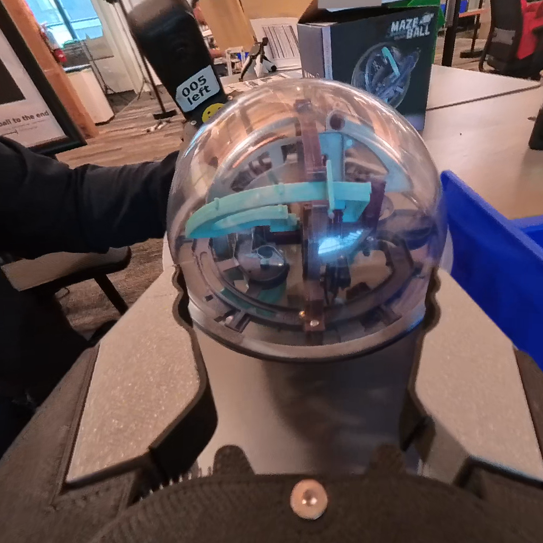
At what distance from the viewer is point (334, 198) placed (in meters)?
0.113

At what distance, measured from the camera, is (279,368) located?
0.210 meters

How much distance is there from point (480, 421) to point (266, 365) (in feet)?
0.545

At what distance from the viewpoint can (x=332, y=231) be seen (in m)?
0.115

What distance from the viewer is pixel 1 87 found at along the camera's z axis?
60.5 centimetres

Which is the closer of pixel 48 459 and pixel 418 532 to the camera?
pixel 418 532

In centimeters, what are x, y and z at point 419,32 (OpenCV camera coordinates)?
(21.7, -34.4, 43.8)

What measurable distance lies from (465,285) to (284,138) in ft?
0.451

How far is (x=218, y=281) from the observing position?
0.420 feet

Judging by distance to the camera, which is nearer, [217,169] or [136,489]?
[136,489]

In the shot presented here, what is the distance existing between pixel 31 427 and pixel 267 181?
0.100 m

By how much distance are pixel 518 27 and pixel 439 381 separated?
9.843ft

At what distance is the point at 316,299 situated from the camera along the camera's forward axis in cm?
11.8

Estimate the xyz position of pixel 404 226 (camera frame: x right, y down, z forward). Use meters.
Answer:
(0.055, -0.018, 0.119)

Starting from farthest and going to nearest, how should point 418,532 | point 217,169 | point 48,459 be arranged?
point 217,169 > point 48,459 > point 418,532

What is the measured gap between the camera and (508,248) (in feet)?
0.394

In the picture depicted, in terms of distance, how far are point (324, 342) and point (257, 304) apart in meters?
0.031

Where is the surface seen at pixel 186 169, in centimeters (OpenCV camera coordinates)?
(-3.5, -4.4, 14.3)

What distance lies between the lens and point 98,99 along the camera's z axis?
5145mm

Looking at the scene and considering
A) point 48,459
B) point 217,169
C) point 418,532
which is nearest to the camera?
point 418,532

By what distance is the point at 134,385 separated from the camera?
0.251ft

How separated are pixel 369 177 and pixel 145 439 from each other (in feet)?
0.366
